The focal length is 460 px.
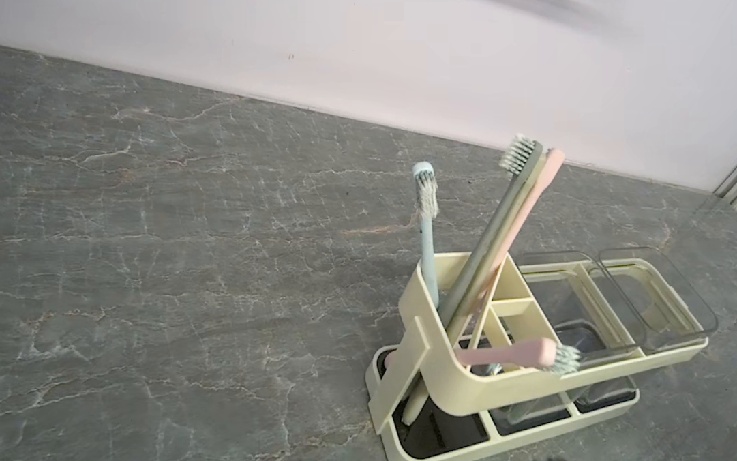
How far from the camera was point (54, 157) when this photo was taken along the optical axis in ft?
1.316

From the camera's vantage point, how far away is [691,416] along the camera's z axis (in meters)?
0.390

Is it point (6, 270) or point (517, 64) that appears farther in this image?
point (517, 64)

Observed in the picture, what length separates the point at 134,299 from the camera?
33.3cm

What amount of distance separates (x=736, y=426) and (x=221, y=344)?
18.03 inches

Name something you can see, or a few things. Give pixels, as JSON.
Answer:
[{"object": "cream toothbrush holder", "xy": [517, 364]}]

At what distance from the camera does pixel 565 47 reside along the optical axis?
58.1 centimetres

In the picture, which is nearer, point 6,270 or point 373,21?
point 6,270

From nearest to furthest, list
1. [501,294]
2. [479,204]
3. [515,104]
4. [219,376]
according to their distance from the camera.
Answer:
[501,294] < [219,376] < [479,204] < [515,104]

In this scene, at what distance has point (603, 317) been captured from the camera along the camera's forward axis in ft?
1.020

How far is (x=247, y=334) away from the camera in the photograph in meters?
0.336

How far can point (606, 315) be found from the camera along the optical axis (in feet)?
1.017

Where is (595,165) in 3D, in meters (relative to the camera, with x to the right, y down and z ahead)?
(0.372, -0.099, 0.717)

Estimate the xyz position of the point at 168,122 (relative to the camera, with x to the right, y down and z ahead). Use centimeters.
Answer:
(-19.2, -9.9, 47.0)

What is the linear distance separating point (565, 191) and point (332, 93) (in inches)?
13.05

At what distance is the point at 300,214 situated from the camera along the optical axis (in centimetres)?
43.2

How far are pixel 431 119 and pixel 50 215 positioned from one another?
43.6cm

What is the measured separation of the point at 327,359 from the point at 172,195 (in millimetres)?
191
